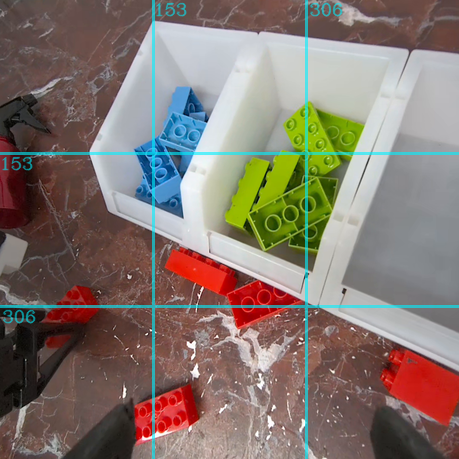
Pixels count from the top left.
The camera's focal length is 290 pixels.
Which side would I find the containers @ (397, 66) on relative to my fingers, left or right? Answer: For alignment with the containers @ (397, 66), the direction of travel is right.
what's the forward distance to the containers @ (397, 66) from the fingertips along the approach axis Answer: Only counting the approach direction, the containers @ (397, 66) are forward of the fingertip plane by 17.2 centimeters.
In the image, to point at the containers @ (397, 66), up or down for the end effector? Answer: Per the wrist feed, pointing the jaws at the containers @ (397, 66) needs a move up.
